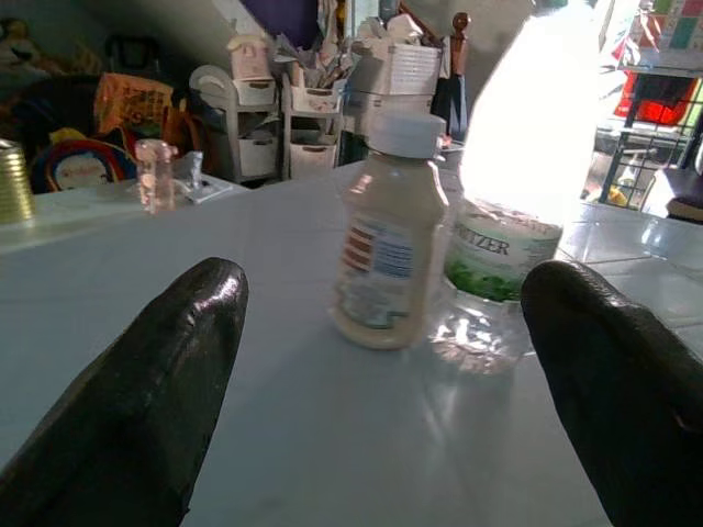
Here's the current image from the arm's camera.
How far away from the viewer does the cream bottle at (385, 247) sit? 0.223 metres
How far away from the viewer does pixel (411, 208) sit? 0.218 metres
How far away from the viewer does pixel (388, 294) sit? 0.233 metres
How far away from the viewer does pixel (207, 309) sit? 0.079 metres
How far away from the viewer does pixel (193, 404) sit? 0.072 metres
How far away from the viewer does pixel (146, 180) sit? 1.106 metres
